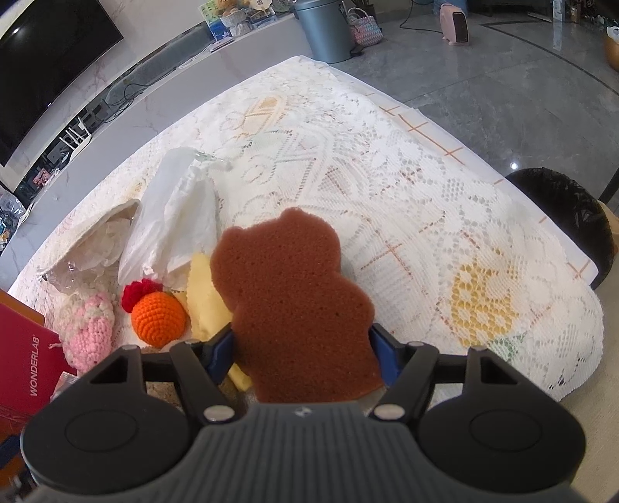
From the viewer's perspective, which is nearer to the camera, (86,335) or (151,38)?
(86,335)

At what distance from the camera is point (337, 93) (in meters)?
0.30

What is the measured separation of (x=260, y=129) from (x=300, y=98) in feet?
0.22

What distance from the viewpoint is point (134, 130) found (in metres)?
1.30

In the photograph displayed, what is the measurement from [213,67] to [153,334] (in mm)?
1553

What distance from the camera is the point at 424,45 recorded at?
1.14m

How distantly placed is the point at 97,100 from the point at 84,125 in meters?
0.17

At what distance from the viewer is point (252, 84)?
41.3 cm

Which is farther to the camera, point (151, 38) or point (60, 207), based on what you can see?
point (60, 207)

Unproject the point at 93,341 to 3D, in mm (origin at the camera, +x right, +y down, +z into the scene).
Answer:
(-197, 75, 206)

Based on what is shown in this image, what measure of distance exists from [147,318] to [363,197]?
0.18m

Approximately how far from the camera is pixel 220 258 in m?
0.14

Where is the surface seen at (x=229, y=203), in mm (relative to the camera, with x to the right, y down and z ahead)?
(-71, -53, 258)

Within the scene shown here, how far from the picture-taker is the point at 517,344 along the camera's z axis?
121 millimetres

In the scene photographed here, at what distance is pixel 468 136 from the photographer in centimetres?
72.8

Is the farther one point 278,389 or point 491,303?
point 491,303

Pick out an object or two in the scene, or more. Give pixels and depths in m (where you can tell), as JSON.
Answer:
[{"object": "brown bear-shaped foam sponge", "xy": [292, 305], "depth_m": 0.123}, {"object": "white lace tablecloth", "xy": [387, 185]}]

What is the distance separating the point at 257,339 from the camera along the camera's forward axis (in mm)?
118
